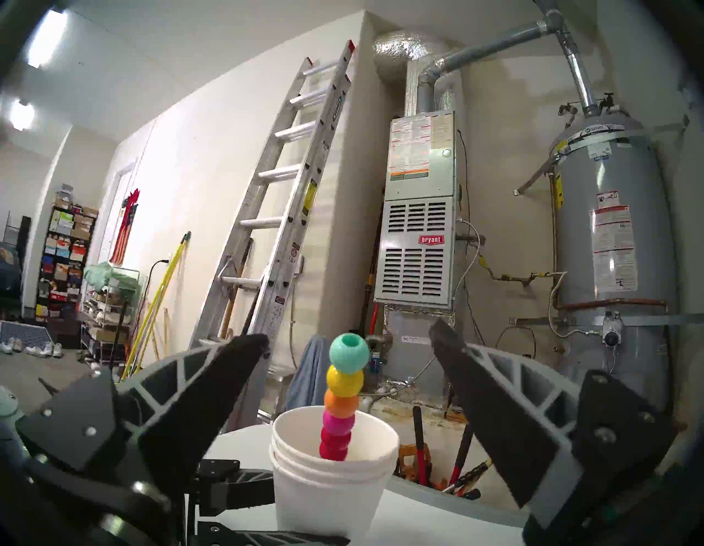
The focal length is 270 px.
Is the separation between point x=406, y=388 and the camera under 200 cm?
yes
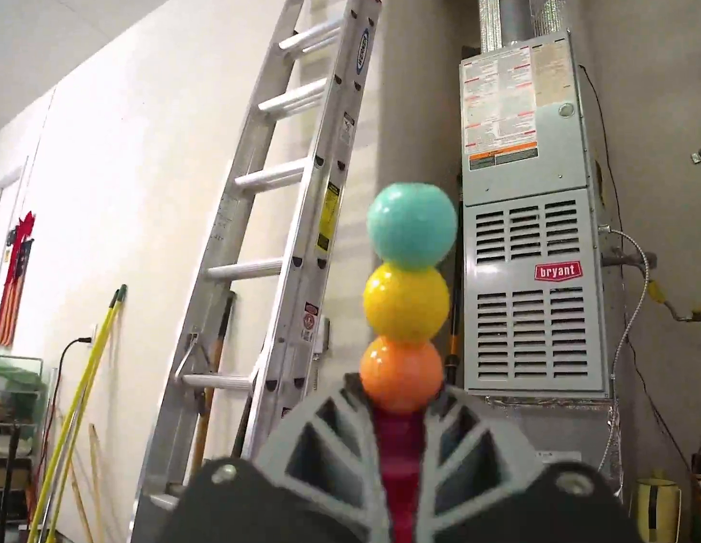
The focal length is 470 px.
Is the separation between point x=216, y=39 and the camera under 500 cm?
yes
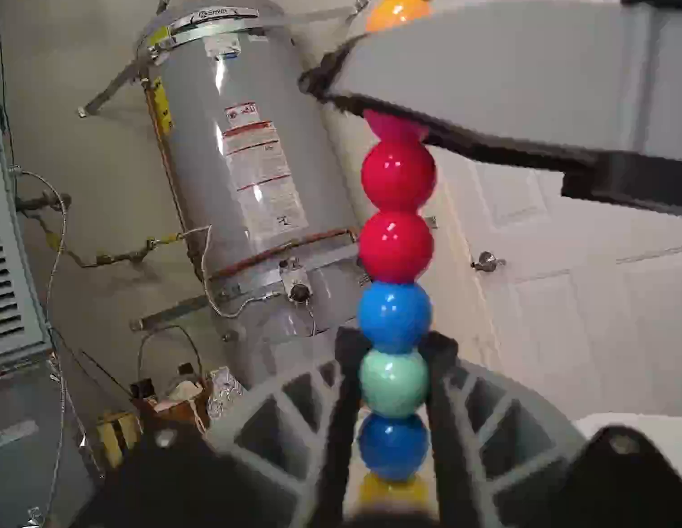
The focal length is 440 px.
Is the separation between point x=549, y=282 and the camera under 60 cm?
no
